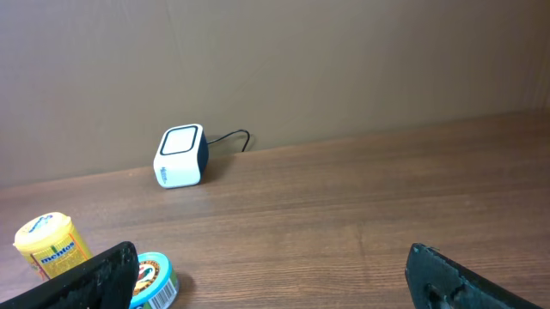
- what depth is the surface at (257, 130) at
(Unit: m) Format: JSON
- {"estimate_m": 0.638}
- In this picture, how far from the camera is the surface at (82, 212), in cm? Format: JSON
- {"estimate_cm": 52.9}
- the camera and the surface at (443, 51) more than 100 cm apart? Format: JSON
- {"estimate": false}
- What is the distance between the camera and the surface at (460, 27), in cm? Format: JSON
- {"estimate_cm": 52.1}
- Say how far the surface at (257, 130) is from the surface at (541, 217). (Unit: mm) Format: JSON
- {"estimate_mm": 487}
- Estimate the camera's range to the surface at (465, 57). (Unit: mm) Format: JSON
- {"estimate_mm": 543}
